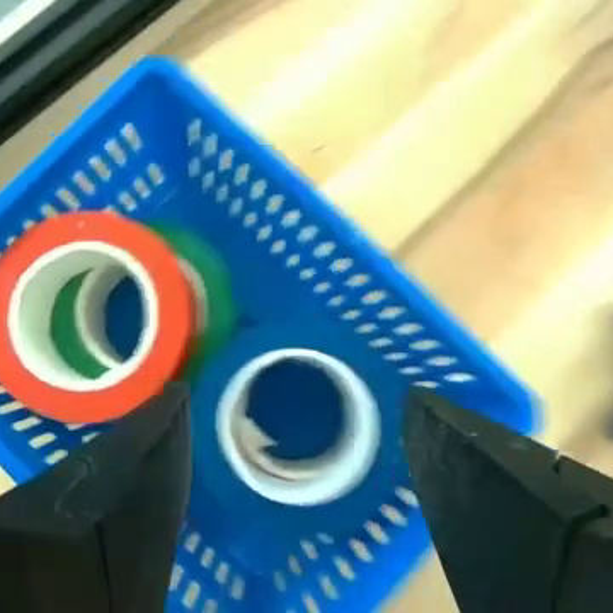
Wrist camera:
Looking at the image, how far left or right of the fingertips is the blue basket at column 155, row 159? left: 4.2 cm
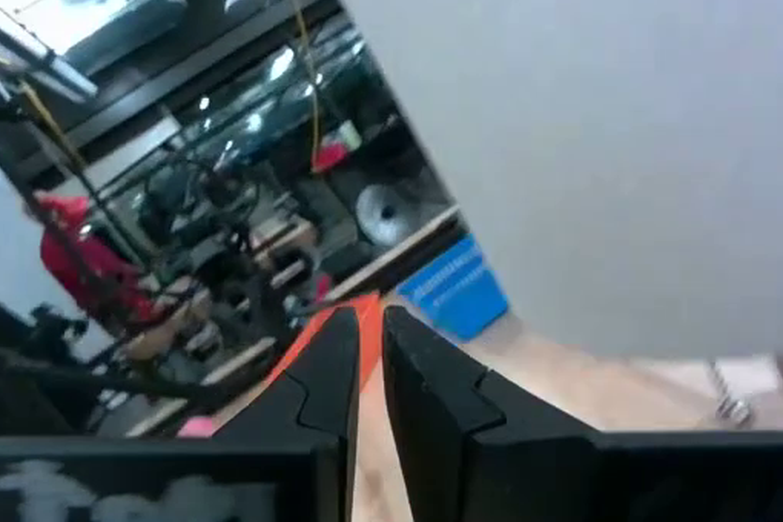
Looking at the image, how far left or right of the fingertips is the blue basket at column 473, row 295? right: 13.5 cm
